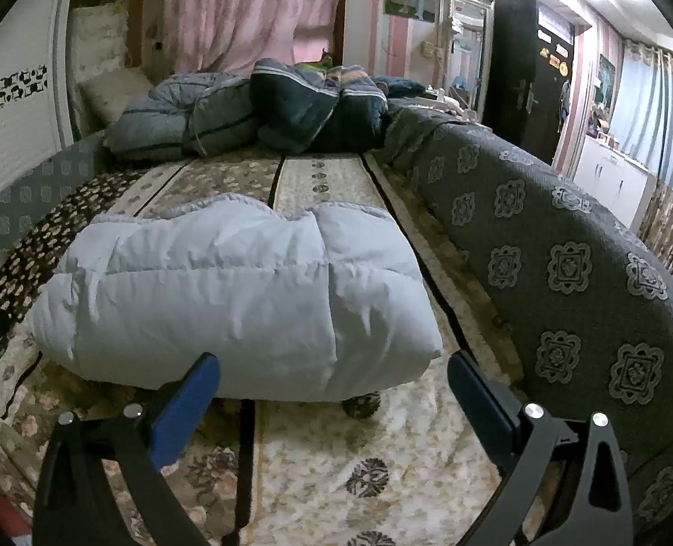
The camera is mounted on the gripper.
Q1. Can you tell me which is farther away, the point at (350, 115) or the point at (394, 476)?
A1. the point at (350, 115)

Q2. How far into the scene is the point at (335, 152), counting from the camera? [mm]
A2. 1033 mm

Q3. Guess how far the point at (407, 288) is from the lens. [mm]
A3. 294 mm

Q4. For the point at (375, 65) and the point at (207, 326), how much farther from the camera is the first? [mm]
A4. 1396 mm

